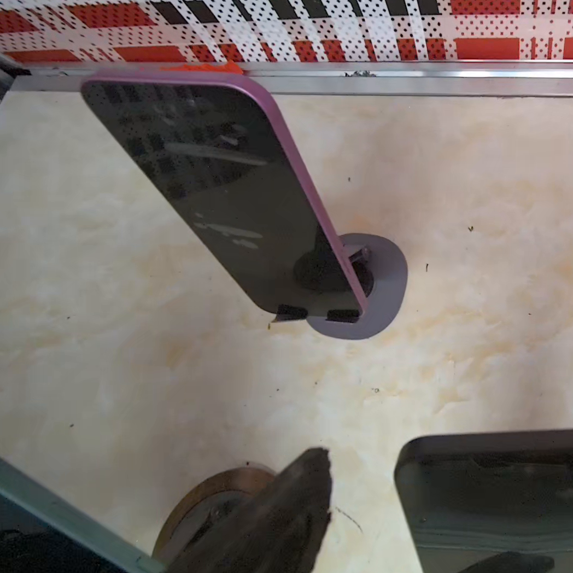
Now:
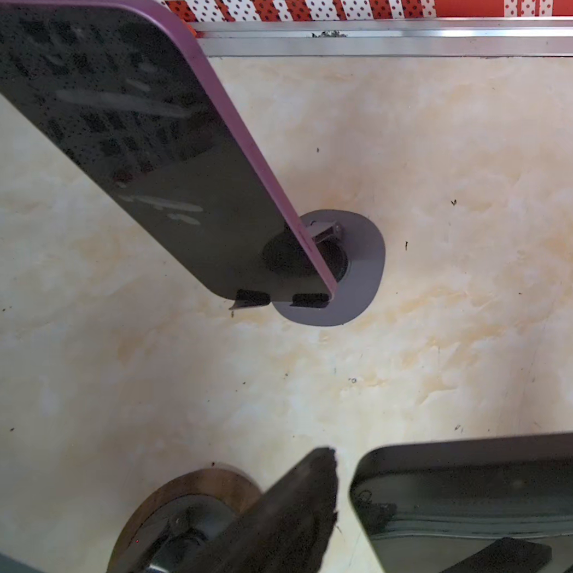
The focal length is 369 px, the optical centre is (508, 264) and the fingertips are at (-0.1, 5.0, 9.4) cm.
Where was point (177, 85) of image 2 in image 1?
[260, 141]
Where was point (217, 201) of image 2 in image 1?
[268, 226]
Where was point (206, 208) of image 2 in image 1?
[265, 234]
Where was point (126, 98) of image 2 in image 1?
[218, 150]
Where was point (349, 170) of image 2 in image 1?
[377, 198]
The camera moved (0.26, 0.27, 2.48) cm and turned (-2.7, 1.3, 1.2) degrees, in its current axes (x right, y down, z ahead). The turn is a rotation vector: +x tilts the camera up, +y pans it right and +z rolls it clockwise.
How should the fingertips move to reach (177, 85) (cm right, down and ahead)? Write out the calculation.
Match in image 1: (260, 141)
Lens distortion: small
With the camera's turn undone = (260, 141) rotated by (2.7, -1.3, -1.2) degrees = (240, 125)
Shift in x = 240 − 177 = 63 px
Pixels from centre = 240 − 508 = -268 px
Depth = (focal length × move right − pixels from centre × move ahead) / shift = (369 × 0.26 − (-268) × 2.48) / 63 = (95.94 − (-664.64)) / 63 = 760.58 / 63 = 12.1 cm
Right of the camera ≈ -10.9 cm
Down from the camera ≈ -5.5 cm
From the fingertips = (right, down, depth) − fingertips = (-10.9, -5.5, 12.1) − (-0.1, 5.0, 9.4) = (-10.8, -10.5, 2.7) cm
Would the fingertips close on that exact spot? no
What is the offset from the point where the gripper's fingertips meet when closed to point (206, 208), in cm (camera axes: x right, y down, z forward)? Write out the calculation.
Match in image 1: (265, 234)
Lens distortion: small
With the camera's turn undone = (265, 234) rotated by (2.7, -1.3, -1.2) degrees = (251, 221)
Shift in x = 251 − 206 = 45 px
Pixels from centre = 251 − 508 = -257 px
Depth = (focal length × move right − pixels from centre × move ahead) / shift = (369 × 0.26 − (-257) × 2.48) / 45 = (95.94 − (-637.36)) / 45 = 733.3 / 45 = 16.3 cm
Right of the camera = (x − centre x) × depth / focal length = (206 − 508) × 16.3 / 369 = -13.3 cm
Down from the camera = (y − centre y) × depth / focal length = (208 − 264) × 16.3 / 369 = -2.5 cm
From the fingertips = (right, down, depth) − fingertips = (-13.3, -2.5, 16.3) − (-0.1, 5.0, 9.4) = (-13.2, -7.5, 6.9) cm
Would the fingertips close on that exact spot? no
